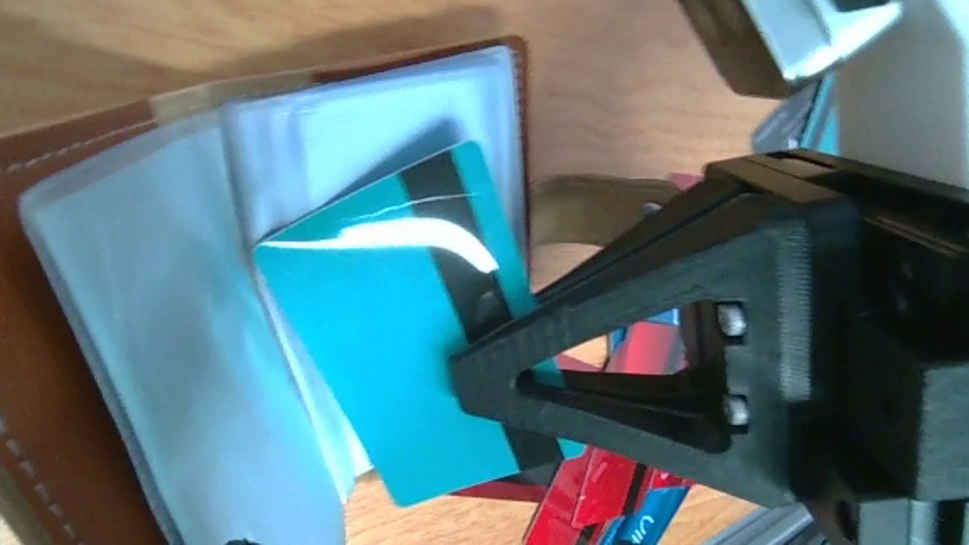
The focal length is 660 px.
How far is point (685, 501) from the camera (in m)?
0.34
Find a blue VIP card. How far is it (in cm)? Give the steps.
Position in the image: (401, 272)
Opposite edges: (323, 375), (529, 295)
Size in the image = sqrt((529 - 323)^2 + (375 - 295)^2) = 221 px
True size ≈ 5.2 cm
Distance from the camera = focal length * true size / size in the image = 660 * 5.2 / 221 = 15.5 cm
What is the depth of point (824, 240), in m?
0.12
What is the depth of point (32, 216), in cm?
10.2
